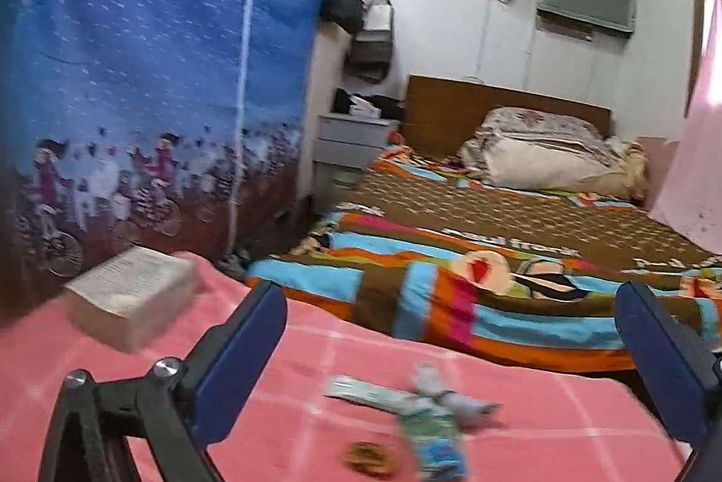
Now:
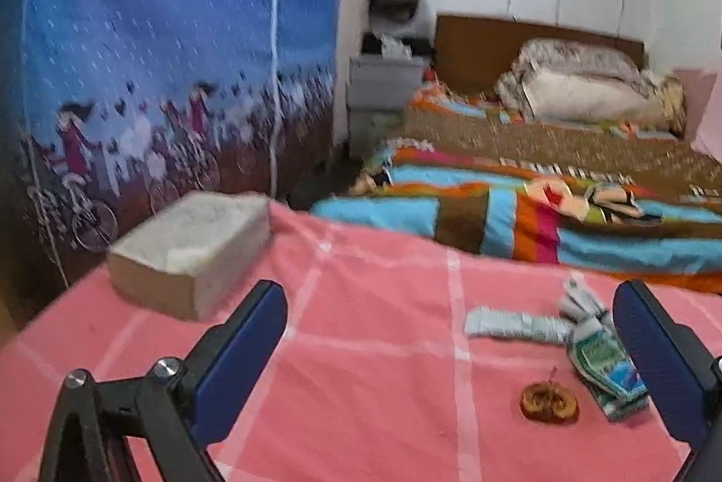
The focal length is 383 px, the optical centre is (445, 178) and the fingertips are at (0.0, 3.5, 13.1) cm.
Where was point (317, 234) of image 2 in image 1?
[230, 295]
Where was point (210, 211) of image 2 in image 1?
[145, 265]
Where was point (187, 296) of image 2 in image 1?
[122, 333]
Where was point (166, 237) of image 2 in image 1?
[108, 283]
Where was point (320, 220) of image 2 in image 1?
[240, 282]
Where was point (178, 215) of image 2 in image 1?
[119, 265]
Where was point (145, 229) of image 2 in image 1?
[93, 273]
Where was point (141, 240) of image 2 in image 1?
[89, 282]
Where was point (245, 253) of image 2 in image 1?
[170, 304]
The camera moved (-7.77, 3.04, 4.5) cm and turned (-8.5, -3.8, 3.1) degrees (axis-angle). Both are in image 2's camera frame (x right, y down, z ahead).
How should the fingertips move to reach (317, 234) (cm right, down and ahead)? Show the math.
Same point in image 1: (230, 295)
Lens distortion: too large to triangulate
Estimated depth ~ 30.0 cm
Right of the camera ~ -10.6 cm
Down from the camera ~ 4.6 cm
From the fingertips = (right, down, depth) - fingertips = (-10.6, 4.6, 30.0) - (0.0, 3.5, 13.1) = (-10.6, 1.1, 16.9) cm
Would closing now pinch that exact spot? no
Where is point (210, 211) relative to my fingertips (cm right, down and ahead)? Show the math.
Same point in image 1: (145, 265)
Lens distortion: too large to triangulate
Estimated depth ~ 26.6 cm
Right of the camera ~ -19.0 cm
Down from the camera ~ 2.7 cm
From the fingertips = (right, down, depth) - fingertips = (-19.0, 2.7, 26.6) - (0.0, 3.5, 13.1) = (-19.0, -0.8, 13.5) cm
Would closing now pinch that exact spot? no
